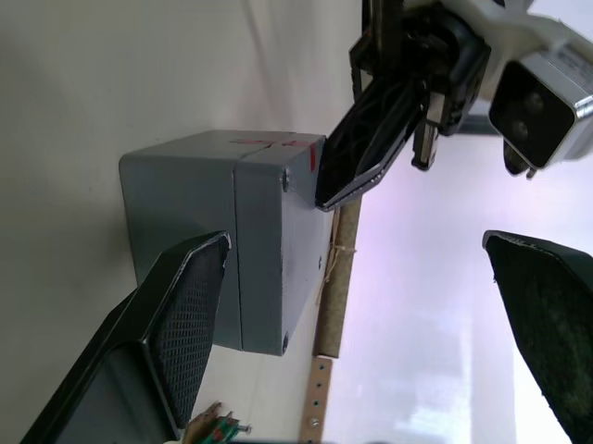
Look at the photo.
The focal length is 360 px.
Operator: Roughly how far is the box at 181,208 from the spot at 89,241 in the actual scene, in centimetres?
Robot: Roughly 2.7 cm
Operator: Is it the spot at 469,92 or the box at 181,208 that's closer to the camera?
Robot: The box at 181,208
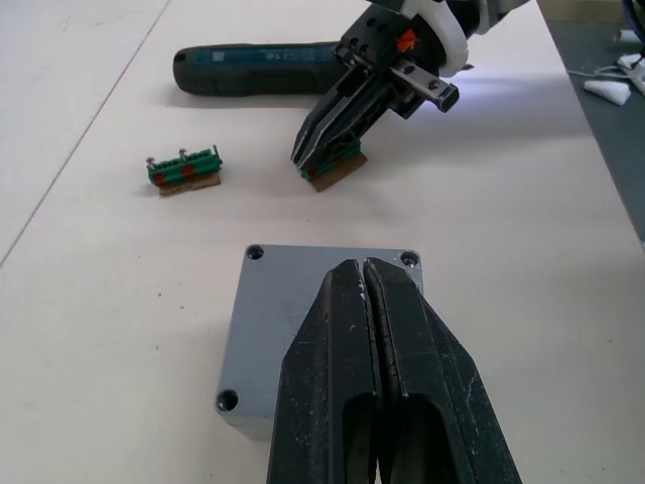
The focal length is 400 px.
Operator: Roughly how far is the spot at 627,228 from the lid at 277,313 in the actual scene, in centimetres?
Robot: Roughly 22.1 cm
Operator: Is it the spot at 358,165 or the lid at 277,313 that's closer to the camera?
Robot: The lid at 277,313
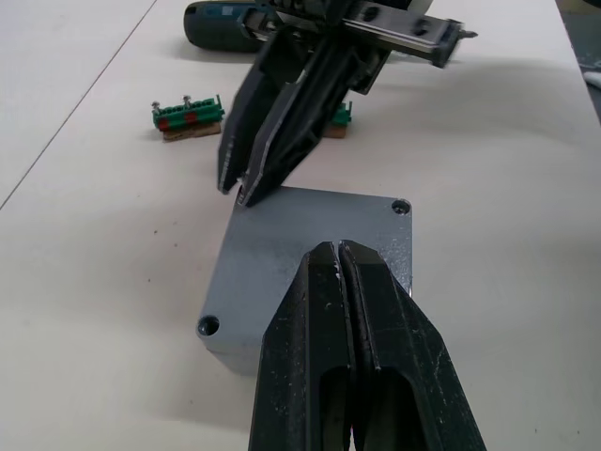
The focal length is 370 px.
Operator: Roughly how far is the dark blue electric screwdriver at 215,23 from the spot at 38,165 in the actual scene, in centimetres?
Robot: Roughly 17.7 cm
Operator: Is it the spot at 237,332 or the dark blue electric screwdriver at 215,23 that's closer to the camera?
Robot: The spot at 237,332
